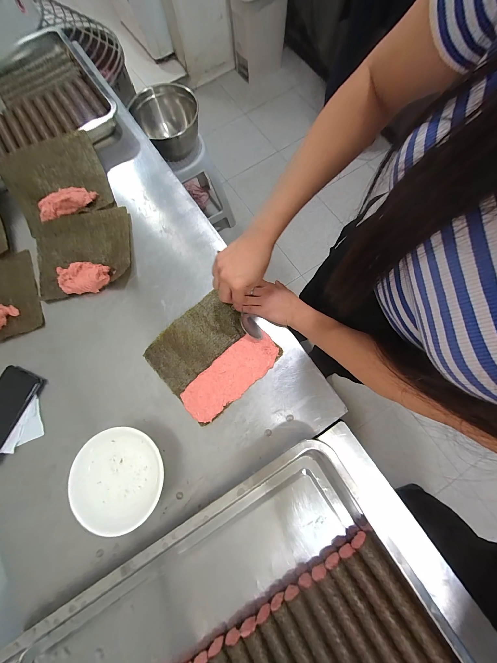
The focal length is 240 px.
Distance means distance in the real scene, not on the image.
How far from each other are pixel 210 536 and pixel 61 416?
1.090 feet

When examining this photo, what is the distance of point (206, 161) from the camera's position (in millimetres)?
1065

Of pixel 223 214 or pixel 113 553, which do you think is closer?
pixel 113 553

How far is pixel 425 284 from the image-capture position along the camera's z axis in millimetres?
175

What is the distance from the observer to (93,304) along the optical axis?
485 millimetres

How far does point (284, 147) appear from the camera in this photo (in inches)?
61.82

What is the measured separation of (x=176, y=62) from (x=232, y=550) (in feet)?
8.219

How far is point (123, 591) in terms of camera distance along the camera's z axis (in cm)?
37.1

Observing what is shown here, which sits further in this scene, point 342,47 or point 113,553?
point 342,47

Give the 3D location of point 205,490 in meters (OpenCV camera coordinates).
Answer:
(-0.071, 0.263, 0.401)

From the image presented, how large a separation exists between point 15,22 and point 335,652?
1606 millimetres

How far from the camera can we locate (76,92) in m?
0.597

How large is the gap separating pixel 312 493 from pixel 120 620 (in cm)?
33.7

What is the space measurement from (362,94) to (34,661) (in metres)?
0.850

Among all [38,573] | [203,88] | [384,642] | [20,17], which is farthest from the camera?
[203,88]

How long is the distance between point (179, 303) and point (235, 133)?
1732mm

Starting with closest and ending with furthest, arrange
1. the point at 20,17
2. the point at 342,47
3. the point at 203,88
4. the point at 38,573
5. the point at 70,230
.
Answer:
the point at 38,573 < the point at 70,230 < the point at 20,17 < the point at 342,47 < the point at 203,88

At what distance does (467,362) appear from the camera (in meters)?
0.158

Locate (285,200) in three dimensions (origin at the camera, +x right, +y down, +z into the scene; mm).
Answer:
(48, -172, 319)

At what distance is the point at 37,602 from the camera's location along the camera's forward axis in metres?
0.365

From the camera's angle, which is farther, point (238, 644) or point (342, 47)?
point (342, 47)

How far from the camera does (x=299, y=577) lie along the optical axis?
363mm

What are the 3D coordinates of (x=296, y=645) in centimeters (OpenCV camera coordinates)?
(6.4, 42.5, 32.8)
